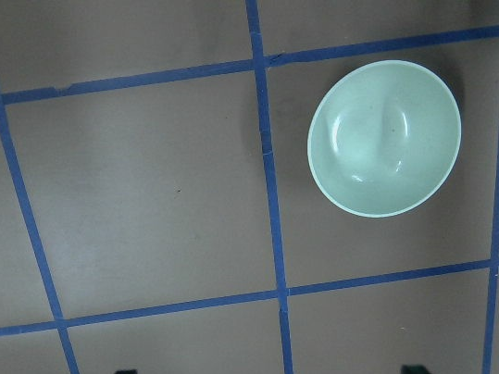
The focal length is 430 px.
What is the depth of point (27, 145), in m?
0.41
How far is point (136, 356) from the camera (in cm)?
49.3
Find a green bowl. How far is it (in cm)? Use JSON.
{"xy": [384, 138], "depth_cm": 42.2}
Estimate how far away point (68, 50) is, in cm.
38.7
